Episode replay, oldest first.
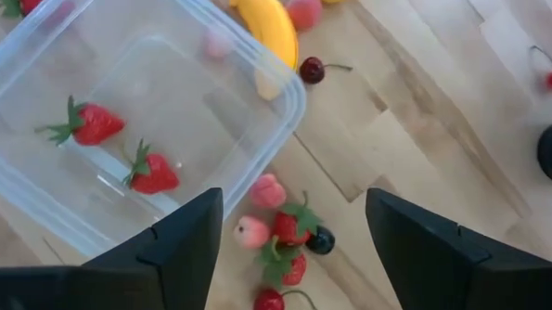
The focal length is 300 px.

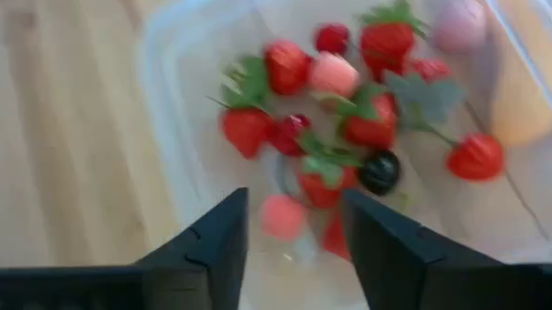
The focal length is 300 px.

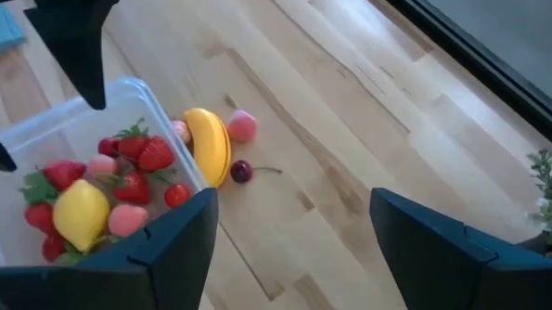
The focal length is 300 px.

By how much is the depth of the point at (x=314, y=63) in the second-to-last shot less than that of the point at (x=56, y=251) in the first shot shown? 6.3cm.
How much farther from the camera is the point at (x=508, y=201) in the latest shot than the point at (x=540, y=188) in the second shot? 15.6cm.
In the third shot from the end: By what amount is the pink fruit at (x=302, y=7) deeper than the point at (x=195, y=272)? 17.7cm.
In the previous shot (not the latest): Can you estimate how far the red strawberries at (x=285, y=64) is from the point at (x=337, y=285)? 13.2cm.
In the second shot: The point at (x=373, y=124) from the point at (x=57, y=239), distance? 23.4cm.
